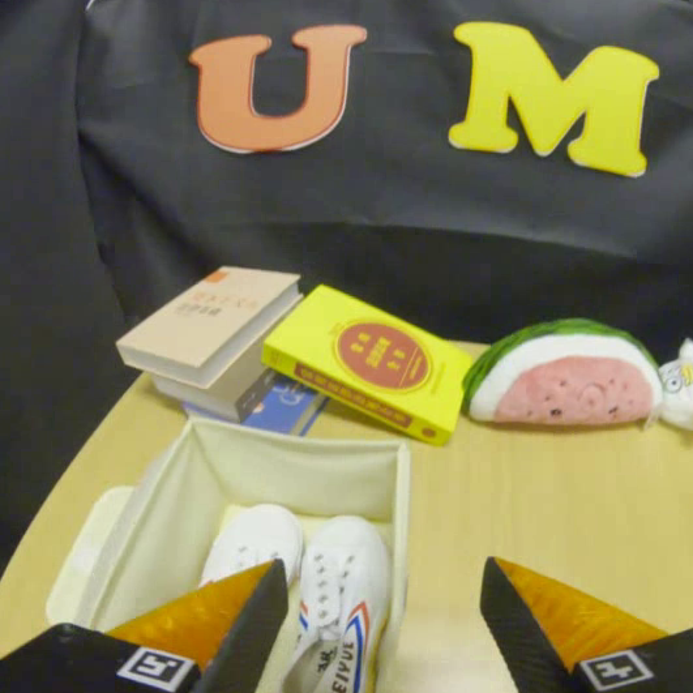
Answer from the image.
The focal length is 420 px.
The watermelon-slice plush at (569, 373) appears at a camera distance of 0.52 meters.
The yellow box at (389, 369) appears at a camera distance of 0.55 meters.
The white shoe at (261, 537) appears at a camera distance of 0.37 meters.
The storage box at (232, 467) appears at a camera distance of 0.38 meters.
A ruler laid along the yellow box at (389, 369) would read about 0.27 meters.
